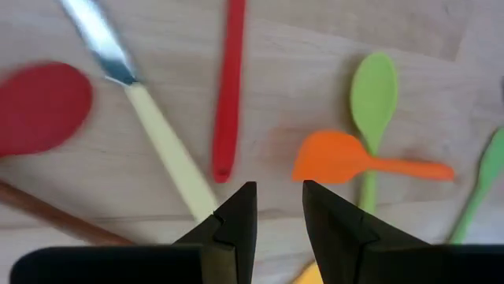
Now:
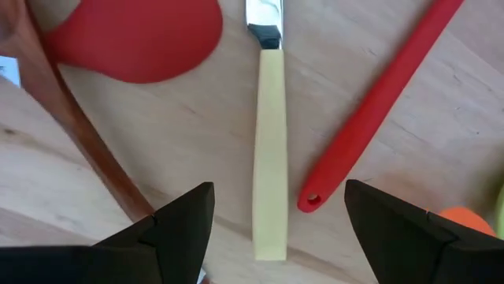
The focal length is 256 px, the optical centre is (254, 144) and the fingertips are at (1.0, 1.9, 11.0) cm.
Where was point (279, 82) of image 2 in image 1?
[150, 104]
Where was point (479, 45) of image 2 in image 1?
[279, 17]
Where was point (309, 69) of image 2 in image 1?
[168, 84]
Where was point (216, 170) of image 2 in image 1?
[144, 184]
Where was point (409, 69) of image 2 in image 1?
[238, 54]
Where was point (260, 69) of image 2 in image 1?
[131, 103]
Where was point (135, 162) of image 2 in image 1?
[78, 202]
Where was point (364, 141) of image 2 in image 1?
[235, 116]
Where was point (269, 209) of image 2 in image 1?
[193, 192]
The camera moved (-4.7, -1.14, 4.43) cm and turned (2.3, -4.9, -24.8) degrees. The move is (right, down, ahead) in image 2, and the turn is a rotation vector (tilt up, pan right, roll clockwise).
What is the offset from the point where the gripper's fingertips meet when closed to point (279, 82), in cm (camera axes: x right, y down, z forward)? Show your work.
Same point in image 1: (150, 104)
Lens distortion: small
Corrected for the turn = (150, 104) rotated by (-2.3, 4.9, 24.8) degrees = (198, 81)
Disparity in x = 198 − 279 = -81 px
Pixels from centre = 198 − 254 = -56 px
Depth = (focal length × move right − pixels from centre × move ahead) / disparity = (256 × (-4.7) − (-56) × 4.43) / (-81) = (-1203.2 − (-248.08)) / (-81) = -955.12 / (-81) = 11.8 cm
Right of the camera = (x − centre x) × depth / focal length = (279 − 254) × 11.8 / 256 = 1.2 cm
Down from the camera = (y − centre y) × depth / focal length = (82 − 144) × 11.8 / 256 = -2.9 cm
Offset = (right, down, depth) − fingertips = (1.2, -2.9, 11.8) − (1.0, 1.9, 11.0) = (0.2, -4.8, 0.8) cm
Would closing now pinch that exact spot? no
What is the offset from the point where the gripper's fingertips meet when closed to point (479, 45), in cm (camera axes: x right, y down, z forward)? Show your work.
Same point in image 1: (279, 17)
Lens distortion: small
Corrected for the turn = (279, 17) rotated by (-2.3, 4.9, 24.8) degrees = (349, 54)
Disparity in x = 349 − 479 = -130 px
Pixels from centre = 349 − 254 = 95 px
Depth = (focal length × move right − pixels from centre × move ahead) / disparity = (256 × (-4.7) − 95 × 4.43) / (-130) = (-1203.2 − 420.85) / (-130) = -1624.05 / (-130) = 12.5 cm
Right of the camera ≈ 11.2 cm
Down from the camera ≈ -4.9 cm
Offset = (right, down, depth) − fingertips = (11.2, -4.9, 12.5) − (1.0, 1.9, 11.0) = (10.2, -6.8, 1.5) cm
Would closing now pinch that exact spot? no
